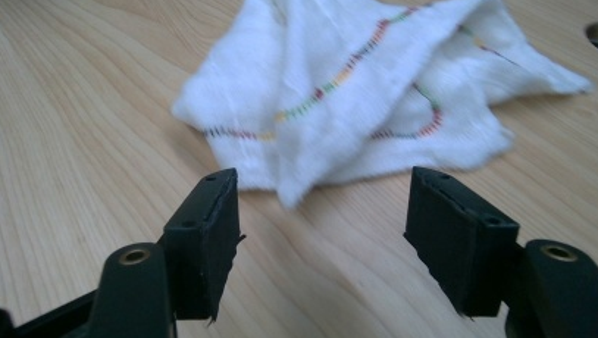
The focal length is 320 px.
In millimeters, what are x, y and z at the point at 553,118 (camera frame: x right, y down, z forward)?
(151, -30, 190)

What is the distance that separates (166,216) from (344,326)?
8.9 cm

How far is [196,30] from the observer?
0.22m

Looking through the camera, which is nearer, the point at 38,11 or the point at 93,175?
the point at 93,175

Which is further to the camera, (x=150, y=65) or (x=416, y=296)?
(x=150, y=65)

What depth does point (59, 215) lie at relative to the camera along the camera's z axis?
140mm

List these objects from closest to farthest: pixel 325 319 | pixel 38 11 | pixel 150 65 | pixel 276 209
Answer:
pixel 325 319 < pixel 276 209 < pixel 150 65 < pixel 38 11

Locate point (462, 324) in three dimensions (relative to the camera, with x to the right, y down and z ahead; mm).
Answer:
(64, 61, 126)

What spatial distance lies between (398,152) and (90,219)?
14.9cm

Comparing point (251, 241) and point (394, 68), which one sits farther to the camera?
point (394, 68)

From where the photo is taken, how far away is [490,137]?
17.5 centimetres

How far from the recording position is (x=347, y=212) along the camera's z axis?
149mm

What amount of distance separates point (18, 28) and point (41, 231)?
15.9cm

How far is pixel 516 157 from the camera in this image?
0.565 feet

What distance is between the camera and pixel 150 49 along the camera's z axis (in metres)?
0.20

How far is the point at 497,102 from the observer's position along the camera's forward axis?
19.1 centimetres

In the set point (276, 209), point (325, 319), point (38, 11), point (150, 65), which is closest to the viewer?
point (325, 319)

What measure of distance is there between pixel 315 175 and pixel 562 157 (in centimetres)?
13.9

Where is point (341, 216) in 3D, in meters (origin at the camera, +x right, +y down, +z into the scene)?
(0.020, 0.022, 0.148)

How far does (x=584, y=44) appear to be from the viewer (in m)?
0.23

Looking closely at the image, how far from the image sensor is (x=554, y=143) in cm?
17.9

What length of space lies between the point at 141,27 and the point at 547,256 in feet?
0.81
